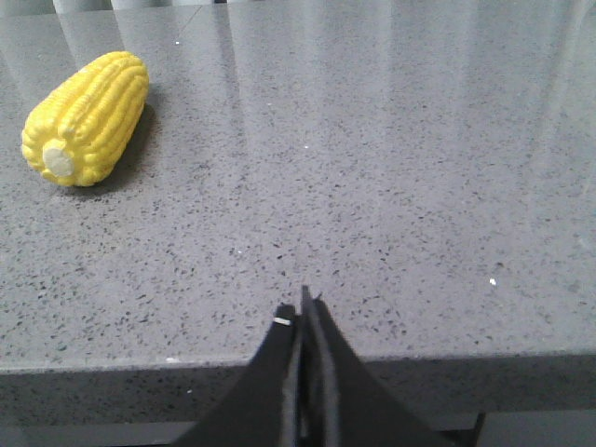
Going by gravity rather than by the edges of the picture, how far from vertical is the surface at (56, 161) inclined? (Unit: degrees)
7 deg
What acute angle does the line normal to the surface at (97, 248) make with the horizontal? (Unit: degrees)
90 deg
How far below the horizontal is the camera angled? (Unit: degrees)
37 deg
